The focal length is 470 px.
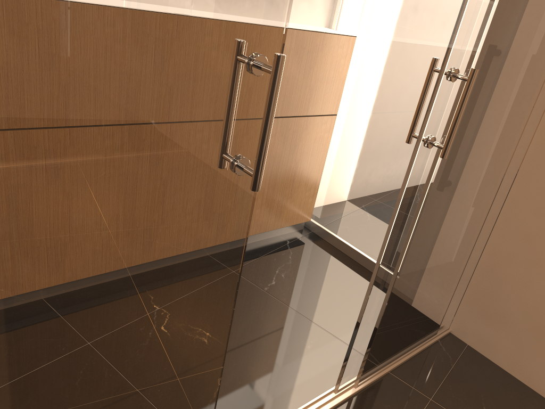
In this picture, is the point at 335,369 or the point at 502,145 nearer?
the point at 502,145

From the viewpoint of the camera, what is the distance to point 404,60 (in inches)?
112

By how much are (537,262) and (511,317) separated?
1.13 ft

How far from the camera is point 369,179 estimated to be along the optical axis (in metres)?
3.18

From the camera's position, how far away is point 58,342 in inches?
40.7

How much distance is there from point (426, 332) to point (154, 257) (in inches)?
75.4

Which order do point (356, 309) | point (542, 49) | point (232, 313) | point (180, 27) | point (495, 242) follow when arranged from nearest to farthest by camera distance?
point (180, 27), point (232, 313), point (542, 49), point (495, 242), point (356, 309)

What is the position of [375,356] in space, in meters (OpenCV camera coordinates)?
(0.49, 0.72, 2.23)

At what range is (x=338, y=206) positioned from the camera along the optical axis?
3.42 meters

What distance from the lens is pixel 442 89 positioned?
1608 millimetres

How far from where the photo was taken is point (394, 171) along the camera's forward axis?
3016mm

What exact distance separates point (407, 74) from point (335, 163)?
2.68ft

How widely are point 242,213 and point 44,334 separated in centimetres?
53

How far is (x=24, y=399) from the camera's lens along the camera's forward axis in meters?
1.04

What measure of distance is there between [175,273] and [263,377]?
1246mm

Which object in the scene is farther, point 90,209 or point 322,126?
point 322,126

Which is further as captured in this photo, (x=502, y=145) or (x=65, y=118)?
(x=502, y=145)

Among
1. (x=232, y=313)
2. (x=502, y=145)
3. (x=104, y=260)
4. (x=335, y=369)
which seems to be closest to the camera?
(x=104, y=260)

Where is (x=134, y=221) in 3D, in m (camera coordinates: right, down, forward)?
(-0.30, 0.04, 1.02)

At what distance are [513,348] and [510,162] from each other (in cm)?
103

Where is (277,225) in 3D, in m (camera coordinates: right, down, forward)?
(0.04, 0.14, 3.34)

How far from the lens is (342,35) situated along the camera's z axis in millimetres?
2929

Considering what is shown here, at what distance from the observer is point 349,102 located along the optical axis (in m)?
3.20
